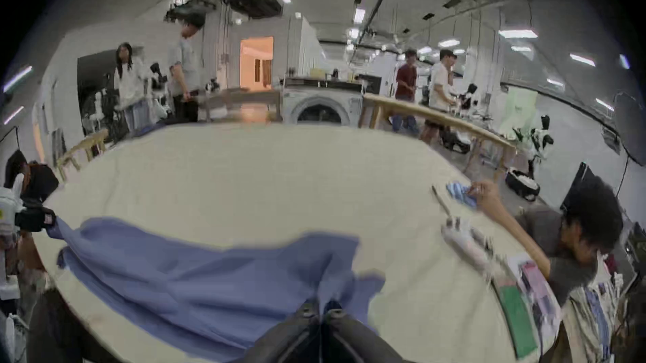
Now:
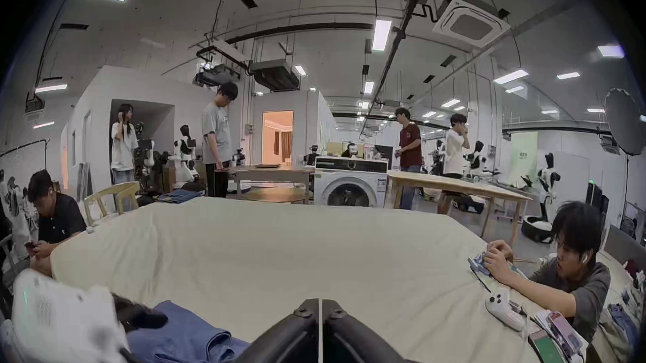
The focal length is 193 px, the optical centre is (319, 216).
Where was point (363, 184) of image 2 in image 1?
[335, 104]
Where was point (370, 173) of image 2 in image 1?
[342, 93]
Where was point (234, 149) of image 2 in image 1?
[206, 78]
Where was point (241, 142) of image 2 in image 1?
[217, 72]
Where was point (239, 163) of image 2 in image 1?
[213, 92]
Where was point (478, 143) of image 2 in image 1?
[472, 85]
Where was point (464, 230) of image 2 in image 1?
[436, 157]
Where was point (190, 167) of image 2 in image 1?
[163, 103]
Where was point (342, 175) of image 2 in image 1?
[312, 95]
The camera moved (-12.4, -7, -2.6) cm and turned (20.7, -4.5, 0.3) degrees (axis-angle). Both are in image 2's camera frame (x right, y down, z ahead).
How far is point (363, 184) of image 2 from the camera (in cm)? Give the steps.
Match in image 1: (335, 104)
Lens distortion: too large to triangulate
Depth ≈ 151.4 cm
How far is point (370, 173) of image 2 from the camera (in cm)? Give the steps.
Match in image 1: (342, 93)
Lens distortion: too large to triangulate
Depth ≈ 147.2 cm
